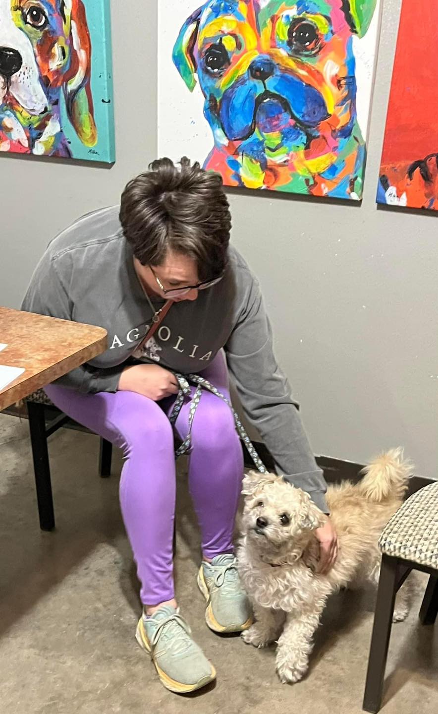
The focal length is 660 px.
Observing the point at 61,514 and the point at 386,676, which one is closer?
the point at 386,676

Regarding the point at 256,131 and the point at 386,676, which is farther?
the point at 256,131

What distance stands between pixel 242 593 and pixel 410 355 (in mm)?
749

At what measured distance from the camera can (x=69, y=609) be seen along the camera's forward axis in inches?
59.6

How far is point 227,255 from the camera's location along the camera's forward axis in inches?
49.1

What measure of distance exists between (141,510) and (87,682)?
356 mm

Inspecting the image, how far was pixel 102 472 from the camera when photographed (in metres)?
2.00

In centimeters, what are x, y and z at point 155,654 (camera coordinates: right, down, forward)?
(-13, 60, 134)

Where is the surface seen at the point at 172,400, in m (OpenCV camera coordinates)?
(-0.10, 0.10, 1.48)

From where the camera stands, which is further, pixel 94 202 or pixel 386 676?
pixel 94 202

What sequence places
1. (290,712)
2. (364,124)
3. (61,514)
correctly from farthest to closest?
(61,514) > (364,124) > (290,712)

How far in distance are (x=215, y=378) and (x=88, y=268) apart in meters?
0.40

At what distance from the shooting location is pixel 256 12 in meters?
1.54

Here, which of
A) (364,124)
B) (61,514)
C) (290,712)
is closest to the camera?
(290,712)

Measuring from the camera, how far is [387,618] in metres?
1.17

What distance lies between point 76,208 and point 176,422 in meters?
0.85

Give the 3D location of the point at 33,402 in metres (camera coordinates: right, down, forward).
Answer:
(-0.46, 0.11, 1.65)

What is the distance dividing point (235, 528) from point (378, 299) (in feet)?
2.33

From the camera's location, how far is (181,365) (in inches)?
57.6

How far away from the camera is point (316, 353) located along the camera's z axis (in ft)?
6.09

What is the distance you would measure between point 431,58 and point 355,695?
1.35 m

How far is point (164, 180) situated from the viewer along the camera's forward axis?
3.79 ft

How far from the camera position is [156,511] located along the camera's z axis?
1335 millimetres
